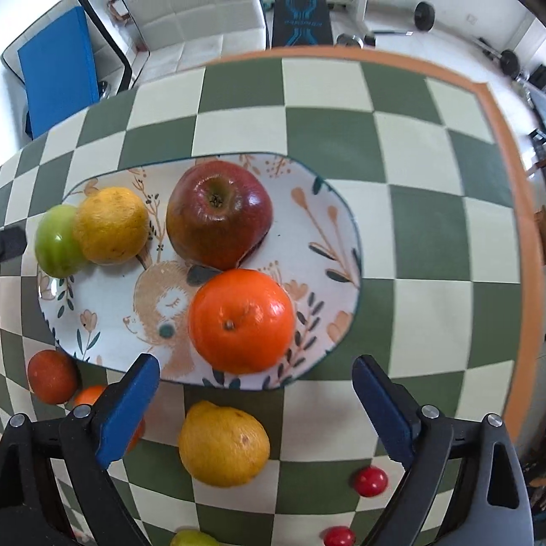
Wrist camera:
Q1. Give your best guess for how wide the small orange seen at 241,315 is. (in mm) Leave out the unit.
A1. 57

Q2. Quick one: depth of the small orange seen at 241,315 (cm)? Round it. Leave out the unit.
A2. 13

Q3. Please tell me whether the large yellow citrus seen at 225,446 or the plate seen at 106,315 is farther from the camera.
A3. plate

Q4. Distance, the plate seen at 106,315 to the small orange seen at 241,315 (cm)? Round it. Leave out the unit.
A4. 13

